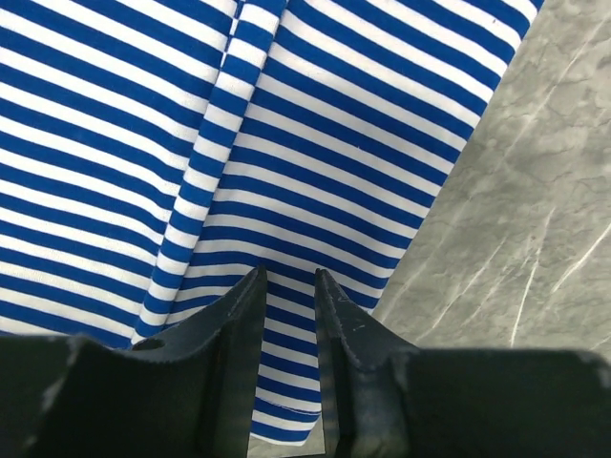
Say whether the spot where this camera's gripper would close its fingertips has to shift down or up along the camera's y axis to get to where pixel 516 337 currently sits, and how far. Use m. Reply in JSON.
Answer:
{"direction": "down", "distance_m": 0.040}

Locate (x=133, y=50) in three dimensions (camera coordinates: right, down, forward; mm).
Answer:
(-54, -58, 118)

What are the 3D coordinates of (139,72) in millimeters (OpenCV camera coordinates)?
(-54, -52, 121)

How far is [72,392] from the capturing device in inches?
1.35

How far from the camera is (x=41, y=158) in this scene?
0.417 feet

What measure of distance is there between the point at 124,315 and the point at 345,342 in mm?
112

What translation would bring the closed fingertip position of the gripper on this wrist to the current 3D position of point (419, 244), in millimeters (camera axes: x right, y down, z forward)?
(57, -12, 15)

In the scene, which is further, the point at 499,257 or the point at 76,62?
the point at 499,257

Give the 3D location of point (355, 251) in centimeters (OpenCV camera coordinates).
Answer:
(2.1, 0.8, 15.1)

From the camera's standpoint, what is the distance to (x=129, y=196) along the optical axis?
0.448 feet

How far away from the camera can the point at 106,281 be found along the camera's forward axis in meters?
0.15

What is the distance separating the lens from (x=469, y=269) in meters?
0.18

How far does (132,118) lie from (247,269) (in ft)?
0.23

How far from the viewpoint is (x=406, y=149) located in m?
0.14

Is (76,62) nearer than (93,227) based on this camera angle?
Yes

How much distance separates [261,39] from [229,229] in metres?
0.07

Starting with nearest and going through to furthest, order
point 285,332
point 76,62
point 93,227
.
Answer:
point 76,62 → point 93,227 → point 285,332

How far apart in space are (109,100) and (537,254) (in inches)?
7.70

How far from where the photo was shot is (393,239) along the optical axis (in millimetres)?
152

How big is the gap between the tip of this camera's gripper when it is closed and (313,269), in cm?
1.1

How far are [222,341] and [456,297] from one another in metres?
0.14

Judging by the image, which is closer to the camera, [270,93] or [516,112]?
[270,93]

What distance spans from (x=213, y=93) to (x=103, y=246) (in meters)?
0.07

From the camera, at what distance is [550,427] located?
0.03 meters

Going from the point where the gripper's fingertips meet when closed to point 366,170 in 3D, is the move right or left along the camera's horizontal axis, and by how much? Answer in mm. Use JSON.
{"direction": "right", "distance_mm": 29}

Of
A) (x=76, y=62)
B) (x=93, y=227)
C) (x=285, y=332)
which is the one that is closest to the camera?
(x=76, y=62)

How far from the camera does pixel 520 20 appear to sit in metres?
0.13
